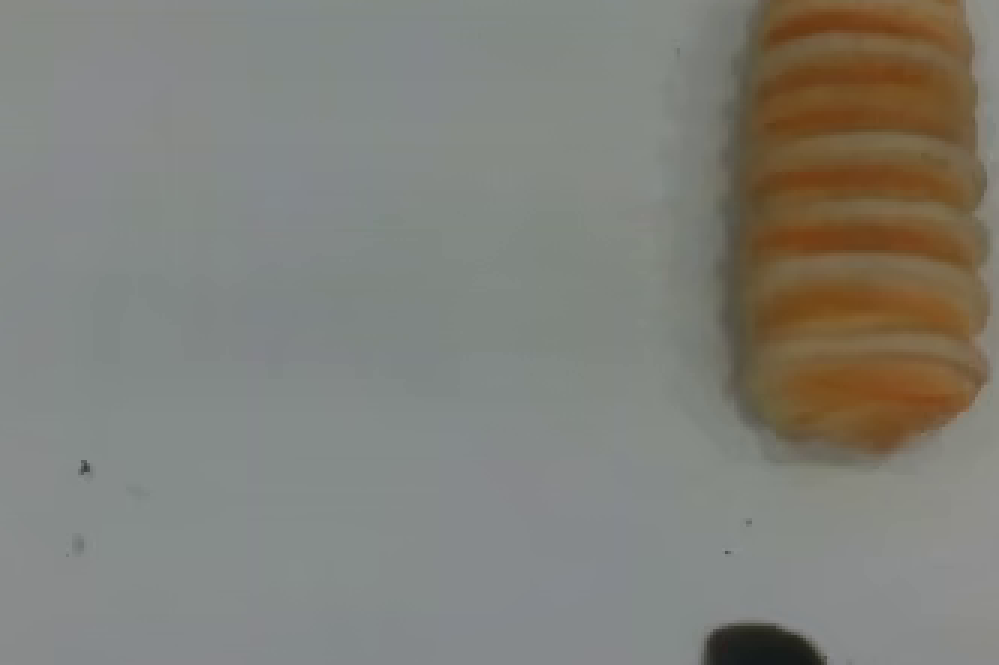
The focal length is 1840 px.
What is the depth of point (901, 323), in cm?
45.7
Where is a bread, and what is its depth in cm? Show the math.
Pixel: (862, 197)
Endpoints: (732, 197), (982, 197)
Span in pixels = 982 - 732 = 250 px
True span: about 6.4 cm
Distance from the camera = focal length * true span / span in pixels = 1840 * 6.4 / 250 = 47.1 cm
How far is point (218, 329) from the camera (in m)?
0.484
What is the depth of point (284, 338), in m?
0.484
